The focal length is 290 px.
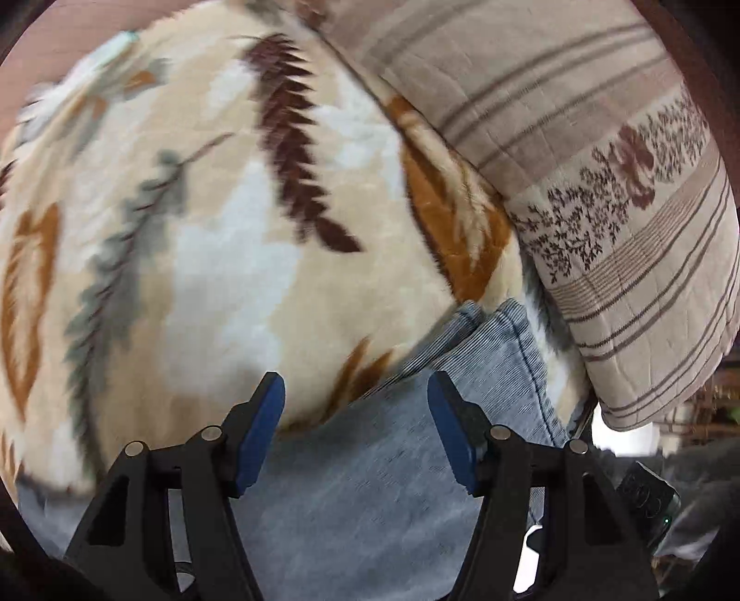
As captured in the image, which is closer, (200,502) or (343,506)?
(200,502)

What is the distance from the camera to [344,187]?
16.3 centimetres

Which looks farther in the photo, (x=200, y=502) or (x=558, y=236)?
(x=558, y=236)

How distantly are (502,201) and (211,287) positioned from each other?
0.187 metres

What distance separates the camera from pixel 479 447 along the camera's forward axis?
7.1cm

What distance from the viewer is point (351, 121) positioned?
17.1cm

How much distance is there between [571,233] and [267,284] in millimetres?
190

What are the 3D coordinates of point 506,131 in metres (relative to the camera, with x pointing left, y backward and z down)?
(-0.093, -0.137, -0.108)

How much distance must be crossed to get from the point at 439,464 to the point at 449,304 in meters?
0.096

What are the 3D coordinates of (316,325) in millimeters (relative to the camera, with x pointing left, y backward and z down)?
(21, -148, 10)

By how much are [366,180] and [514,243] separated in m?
0.106

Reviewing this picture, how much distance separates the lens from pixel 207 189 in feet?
0.471

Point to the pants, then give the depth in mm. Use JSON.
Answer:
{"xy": [490, 365], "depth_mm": 149}

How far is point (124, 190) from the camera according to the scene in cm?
12.9

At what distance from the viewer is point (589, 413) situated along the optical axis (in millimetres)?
192

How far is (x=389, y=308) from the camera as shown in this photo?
0.159m

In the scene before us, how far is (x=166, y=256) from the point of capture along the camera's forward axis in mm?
133
